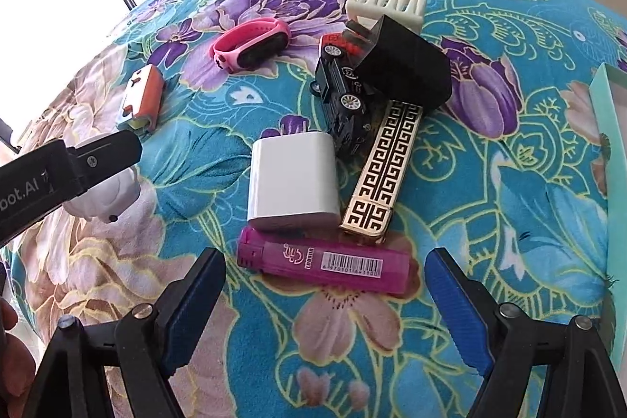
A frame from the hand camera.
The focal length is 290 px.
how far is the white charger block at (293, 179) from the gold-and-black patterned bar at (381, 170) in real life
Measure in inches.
1.7 inches
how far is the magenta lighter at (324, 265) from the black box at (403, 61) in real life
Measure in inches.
4.2 inches
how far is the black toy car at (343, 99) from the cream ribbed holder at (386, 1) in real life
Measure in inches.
3.3 inches
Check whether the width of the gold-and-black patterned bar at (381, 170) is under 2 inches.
yes
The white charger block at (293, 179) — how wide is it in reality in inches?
1.6 inches
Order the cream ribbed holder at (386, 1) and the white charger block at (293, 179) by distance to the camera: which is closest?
the white charger block
